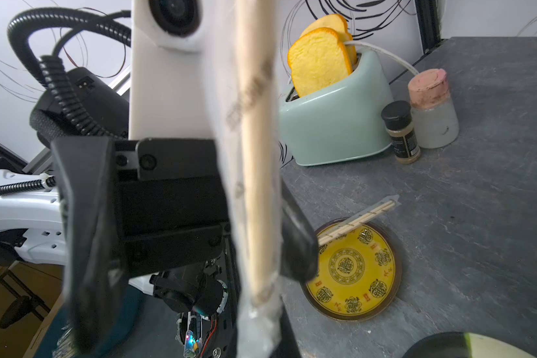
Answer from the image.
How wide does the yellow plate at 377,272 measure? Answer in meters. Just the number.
0.137
